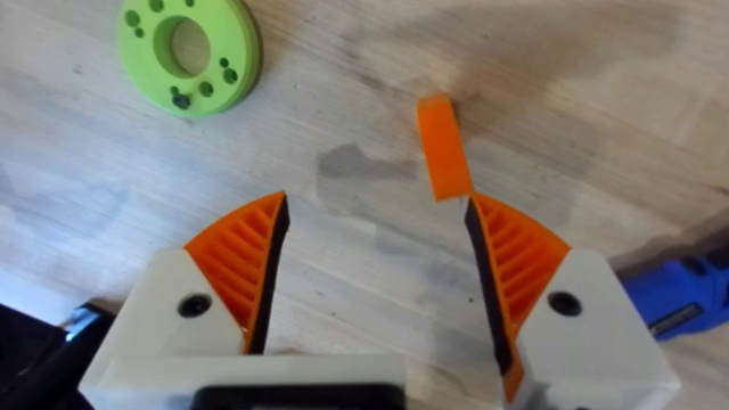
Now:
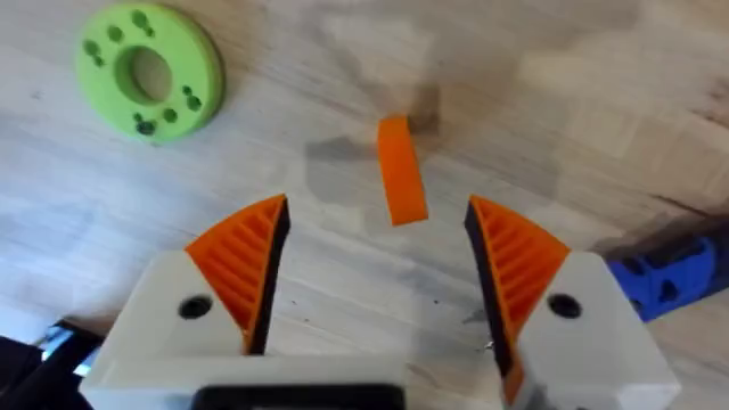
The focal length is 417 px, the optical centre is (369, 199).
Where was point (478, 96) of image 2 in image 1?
[525, 74]
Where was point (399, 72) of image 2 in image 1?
[441, 48]
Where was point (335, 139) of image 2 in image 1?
[372, 119]
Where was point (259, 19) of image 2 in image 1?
out of view
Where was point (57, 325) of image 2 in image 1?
[84, 306]
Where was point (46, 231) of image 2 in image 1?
[78, 209]
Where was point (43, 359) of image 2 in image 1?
[67, 341]
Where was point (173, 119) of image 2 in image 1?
[209, 92]
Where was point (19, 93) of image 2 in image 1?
[62, 68]
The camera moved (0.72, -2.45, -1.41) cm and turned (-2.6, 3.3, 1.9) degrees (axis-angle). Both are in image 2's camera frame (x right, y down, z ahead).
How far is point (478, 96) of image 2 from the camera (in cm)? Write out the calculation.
In image 1: (525, 74)
Lens distortion: small
With the camera's turn undone = (525, 74) rotated by (2.6, -3.3, -1.9) degrees = (496, 51)
Disparity in y = 51 - 96 = -45 px
Pixels from centre = 51 - 199 = -148 px
Depth = (focal length * move down - pixels from centre * move ahead) / disparity = (417 * (-2.45) - (-148) * (-1.41)) / (-45) = (-1021.65 - 208.68) / (-45) = -1230.33 / (-45) = 27.3 cm
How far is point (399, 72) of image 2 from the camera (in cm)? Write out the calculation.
In image 1: (441, 48)
Lens distortion: small
With the camera's turn undone = (441, 48) rotated by (2.6, -3.3, -1.9) degrees = (412, 26)
Disparity in y = 26 - 72 = -46 px
Pixels from centre = 26 - 199 = -173 px
Depth = (focal length * move down - pixels from centre * move ahead) / disparity = (417 * (-2.45) - (-173) * (-1.41)) / (-46) = (-1021.65 - 243.93) / (-46) = -1265.58 / (-46) = 27.5 cm
